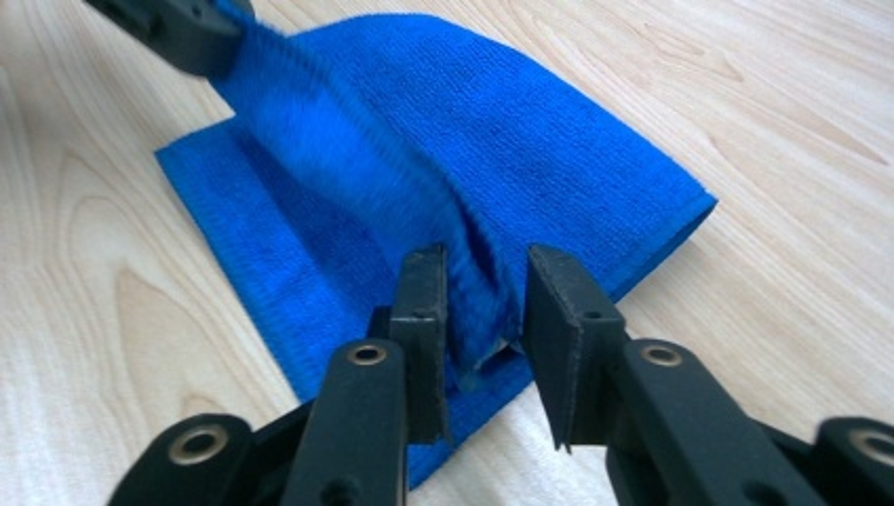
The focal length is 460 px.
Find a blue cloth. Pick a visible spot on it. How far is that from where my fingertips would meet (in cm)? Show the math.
Where the fingertips would meet: pixel (482, 279), depth ≈ 11.2 cm
Blue cloth: pixel (405, 159), depth ≈ 10.8 cm
Forward = object depth - fingertip depth = 10.8 - 11.2 = -0.4 cm
Right of the fingertips ≈ -1.8 cm
Down from the fingertips ≈ -2.9 cm
Total distance = √(forward² + right² + down²) = √((-0.4)² + (-1.8)² + (-2.9)²) = 3.4 cm
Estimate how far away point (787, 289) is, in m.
0.164
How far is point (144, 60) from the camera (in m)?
0.227
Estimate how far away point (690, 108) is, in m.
0.217
